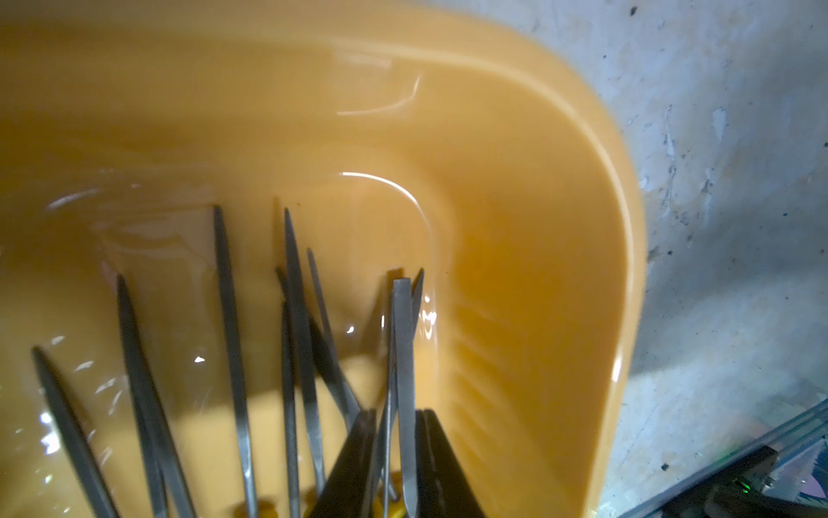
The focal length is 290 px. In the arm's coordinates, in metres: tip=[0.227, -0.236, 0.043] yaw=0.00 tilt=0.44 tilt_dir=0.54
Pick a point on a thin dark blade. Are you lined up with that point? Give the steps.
Thin dark blade: at (73, 437)
Going straight down, the gripper lands at: (378, 372)
Offset right in the picture ~ -0.094 m
Offset up in the picture ~ 0.003 m
Picture right, in the arm's axes = (cos(yaw), sin(yaw)) = (cos(0.00), sin(0.00)) = (1.000, 0.000)
Picture up, in the arm's axes = (-sin(yaw), cos(yaw)) = (0.000, 1.000)
Move = offset right * picture right + offset up * picture up = -0.094 * (1.000, 0.000) + 0.003 * (0.000, 1.000) = (-0.094, 0.003) m
Target = tip + move = (0.227, -0.236) + (-0.094, 0.003) = (0.133, -0.233) m
Distance to move = sqrt((-0.094)**2 + 0.003**2) = 0.094 m
Lined up (within 0.02 m)? 0.094 >= 0.02, so no
